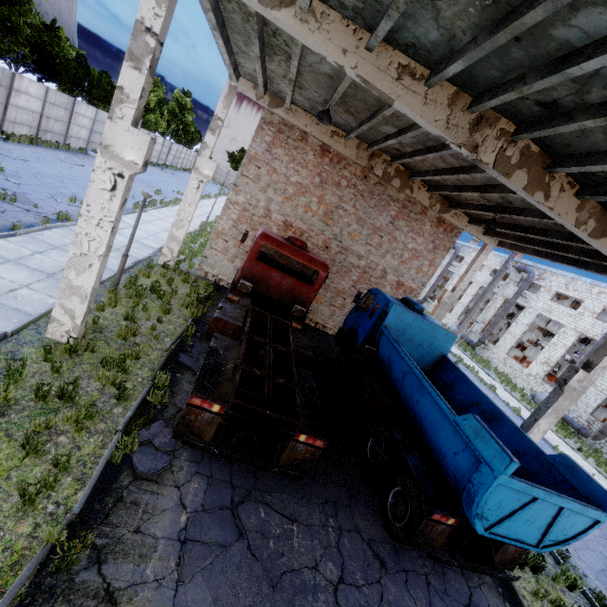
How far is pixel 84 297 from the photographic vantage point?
21.4ft

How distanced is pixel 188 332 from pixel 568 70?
979cm

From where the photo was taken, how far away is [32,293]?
7754 mm

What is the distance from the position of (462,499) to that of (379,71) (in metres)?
7.95

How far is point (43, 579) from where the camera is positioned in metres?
3.58

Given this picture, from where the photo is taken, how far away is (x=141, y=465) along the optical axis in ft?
17.0

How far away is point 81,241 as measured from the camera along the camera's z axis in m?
6.11

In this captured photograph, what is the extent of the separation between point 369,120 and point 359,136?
3.17m

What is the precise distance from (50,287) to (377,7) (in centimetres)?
976

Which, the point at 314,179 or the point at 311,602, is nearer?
the point at 311,602

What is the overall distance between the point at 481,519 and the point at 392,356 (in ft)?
14.8

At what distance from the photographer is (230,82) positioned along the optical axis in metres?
11.2

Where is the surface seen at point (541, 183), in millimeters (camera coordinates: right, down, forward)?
(5116, -2583, 6535)

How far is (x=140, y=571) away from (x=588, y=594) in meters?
10.9

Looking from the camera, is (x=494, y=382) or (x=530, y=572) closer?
(x=530, y=572)

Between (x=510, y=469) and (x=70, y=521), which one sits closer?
(x=70, y=521)

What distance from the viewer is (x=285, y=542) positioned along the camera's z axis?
5320 mm

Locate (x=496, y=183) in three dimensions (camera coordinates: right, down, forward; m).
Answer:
(5.81, -3.61, 9.13)

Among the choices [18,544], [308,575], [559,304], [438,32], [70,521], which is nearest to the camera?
[18,544]

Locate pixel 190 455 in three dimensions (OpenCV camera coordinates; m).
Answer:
(-2.21, 2.97, 5.91)

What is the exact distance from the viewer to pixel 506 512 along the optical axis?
5305mm

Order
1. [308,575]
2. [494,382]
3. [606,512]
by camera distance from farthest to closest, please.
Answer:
1. [494,382]
2. [606,512]
3. [308,575]

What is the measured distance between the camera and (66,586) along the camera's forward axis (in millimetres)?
3623
